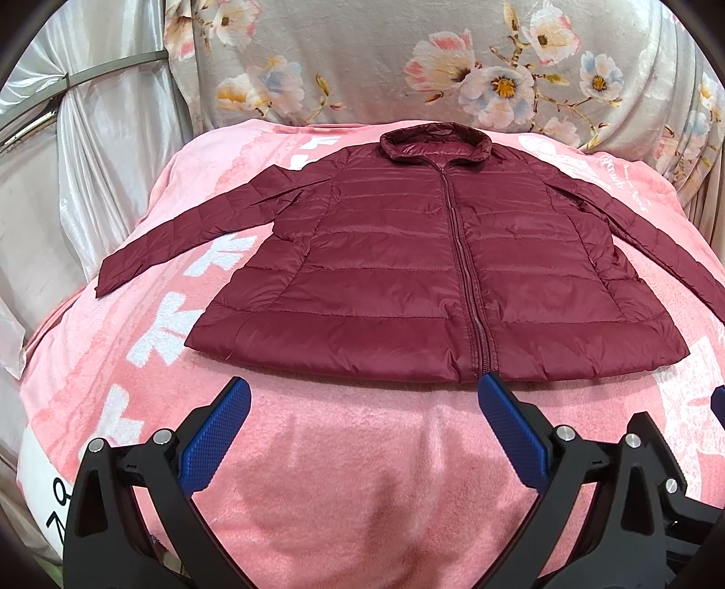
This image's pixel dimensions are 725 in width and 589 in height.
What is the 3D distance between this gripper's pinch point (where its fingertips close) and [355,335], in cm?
7.3

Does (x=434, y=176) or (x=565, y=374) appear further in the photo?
(x=434, y=176)

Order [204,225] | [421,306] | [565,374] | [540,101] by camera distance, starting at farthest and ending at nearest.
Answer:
[540,101] > [204,225] > [421,306] > [565,374]

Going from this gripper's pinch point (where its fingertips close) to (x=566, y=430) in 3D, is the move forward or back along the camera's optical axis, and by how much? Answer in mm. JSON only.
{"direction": "back", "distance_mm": 70}

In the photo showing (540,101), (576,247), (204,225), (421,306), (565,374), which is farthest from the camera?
(540,101)

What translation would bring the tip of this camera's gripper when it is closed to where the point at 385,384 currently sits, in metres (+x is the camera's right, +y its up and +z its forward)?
(0.017, -0.034, 0.074)

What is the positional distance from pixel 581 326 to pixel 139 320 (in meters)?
0.489

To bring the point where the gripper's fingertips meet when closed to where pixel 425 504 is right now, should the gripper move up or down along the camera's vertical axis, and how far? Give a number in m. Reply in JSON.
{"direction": "down", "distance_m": 0.098}

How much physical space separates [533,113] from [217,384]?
88.0 cm

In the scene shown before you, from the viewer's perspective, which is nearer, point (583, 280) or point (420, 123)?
point (583, 280)

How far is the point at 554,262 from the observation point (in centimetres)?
24.8

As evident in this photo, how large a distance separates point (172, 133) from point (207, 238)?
19.95 inches

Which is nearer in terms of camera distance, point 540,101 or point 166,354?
point 166,354

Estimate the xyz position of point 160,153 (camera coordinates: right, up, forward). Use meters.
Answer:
(-0.559, 0.388, 0.547)

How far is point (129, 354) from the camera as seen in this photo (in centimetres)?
24.2

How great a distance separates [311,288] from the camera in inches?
10.19

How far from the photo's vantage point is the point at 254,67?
518 millimetres

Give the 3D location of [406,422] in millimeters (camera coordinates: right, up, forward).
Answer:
(31, -90, 181)

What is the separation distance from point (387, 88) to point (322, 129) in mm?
217

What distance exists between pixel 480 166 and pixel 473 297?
0.355 metres

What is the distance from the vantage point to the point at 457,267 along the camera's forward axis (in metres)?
0.257

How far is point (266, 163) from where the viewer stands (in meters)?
0.578

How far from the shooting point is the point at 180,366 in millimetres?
229

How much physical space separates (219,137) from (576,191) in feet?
2.807

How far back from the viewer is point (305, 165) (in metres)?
0.540

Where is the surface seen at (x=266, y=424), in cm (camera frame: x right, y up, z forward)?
(-7.4, -10.0, 18.7)

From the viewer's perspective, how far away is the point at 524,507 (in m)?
0.119
